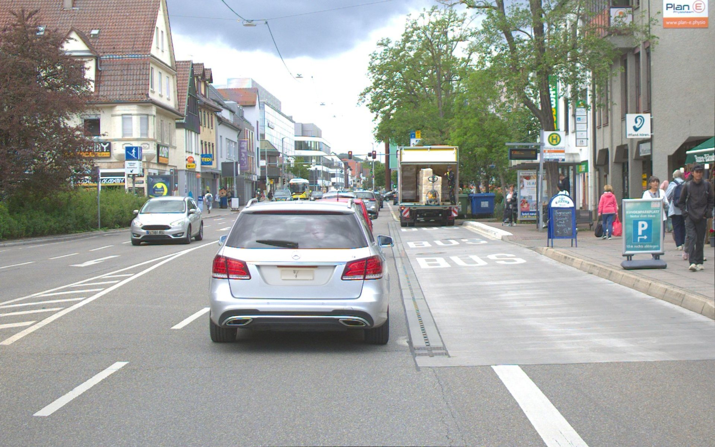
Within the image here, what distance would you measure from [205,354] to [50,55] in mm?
37162

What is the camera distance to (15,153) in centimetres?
4473

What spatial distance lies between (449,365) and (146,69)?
231ft

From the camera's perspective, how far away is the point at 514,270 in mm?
24784

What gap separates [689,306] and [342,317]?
6220 mm

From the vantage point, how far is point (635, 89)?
48.5 meters

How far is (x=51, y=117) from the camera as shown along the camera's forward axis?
149ft

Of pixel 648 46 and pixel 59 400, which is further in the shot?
pixel 648 46

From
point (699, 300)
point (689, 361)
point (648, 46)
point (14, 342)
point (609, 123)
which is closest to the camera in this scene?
point (689, 361)

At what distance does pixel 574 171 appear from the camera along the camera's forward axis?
48735mm

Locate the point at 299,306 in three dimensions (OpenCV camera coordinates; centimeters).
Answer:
(-51, 80, 1171)

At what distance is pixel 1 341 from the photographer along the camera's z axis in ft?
42.9

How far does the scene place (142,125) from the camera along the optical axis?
78783 millimetres

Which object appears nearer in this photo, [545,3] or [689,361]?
[689,361]

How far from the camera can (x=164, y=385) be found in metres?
10.2

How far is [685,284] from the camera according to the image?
59.4 ft

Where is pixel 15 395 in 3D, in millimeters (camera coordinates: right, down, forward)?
(-2609, 1350, 9802)

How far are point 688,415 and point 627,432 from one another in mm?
806

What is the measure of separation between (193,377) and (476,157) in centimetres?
5725

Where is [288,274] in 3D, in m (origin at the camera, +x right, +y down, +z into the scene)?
(-0.62, 0.51, 11.87)

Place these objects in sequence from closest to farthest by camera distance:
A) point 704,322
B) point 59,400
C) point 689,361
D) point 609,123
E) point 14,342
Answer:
point 59,400 → point 689,361 → point 14,342 → point 704,322 → point 609,123

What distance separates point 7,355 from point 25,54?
1473 inches

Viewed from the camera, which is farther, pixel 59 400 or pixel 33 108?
pixel 33 108
